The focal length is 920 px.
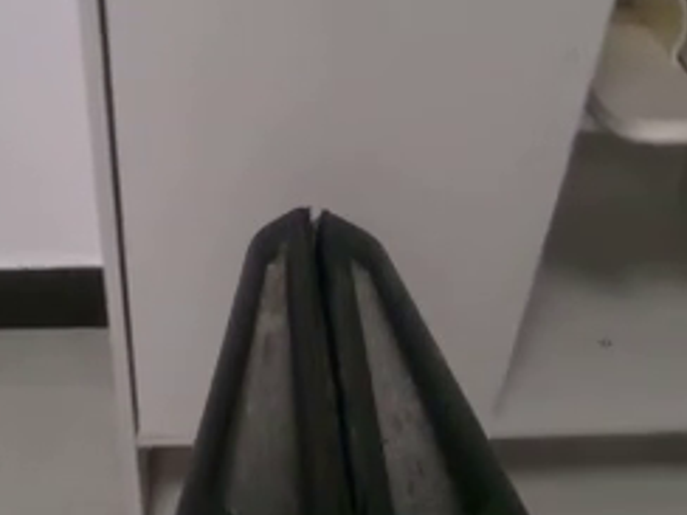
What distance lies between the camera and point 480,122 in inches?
18.08

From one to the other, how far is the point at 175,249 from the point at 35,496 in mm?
328

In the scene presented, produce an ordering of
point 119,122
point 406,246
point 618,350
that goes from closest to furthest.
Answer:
point 119,122, point 406,246, point 618,350

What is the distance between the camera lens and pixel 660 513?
0.74 meters

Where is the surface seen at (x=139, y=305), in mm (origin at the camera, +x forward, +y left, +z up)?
(488, 111, -26)

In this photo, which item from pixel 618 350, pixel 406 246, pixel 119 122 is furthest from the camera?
pixel 618 350

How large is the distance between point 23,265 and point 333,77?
1.487ft

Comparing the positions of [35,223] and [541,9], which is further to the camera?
[35,223]

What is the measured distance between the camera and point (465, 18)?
0.42m

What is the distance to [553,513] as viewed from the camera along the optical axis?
2.373 ft

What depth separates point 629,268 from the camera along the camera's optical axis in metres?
0.76

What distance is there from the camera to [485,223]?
0.50 m

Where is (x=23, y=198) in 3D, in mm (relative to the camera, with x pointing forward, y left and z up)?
(740, 265, 49)

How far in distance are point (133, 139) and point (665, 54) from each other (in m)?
0.34

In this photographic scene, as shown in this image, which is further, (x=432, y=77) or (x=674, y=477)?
(x=674, y=477)

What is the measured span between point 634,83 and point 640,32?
68 millimetres

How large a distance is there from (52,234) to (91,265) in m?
0.04

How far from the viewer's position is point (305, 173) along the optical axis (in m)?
0.46

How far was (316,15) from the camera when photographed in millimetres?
406

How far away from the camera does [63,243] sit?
770 millimetres

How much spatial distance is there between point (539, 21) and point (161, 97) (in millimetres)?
173

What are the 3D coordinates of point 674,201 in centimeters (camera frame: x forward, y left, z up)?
(82.6, -27.8, 4.8)

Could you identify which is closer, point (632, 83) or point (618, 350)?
point (632, 83)
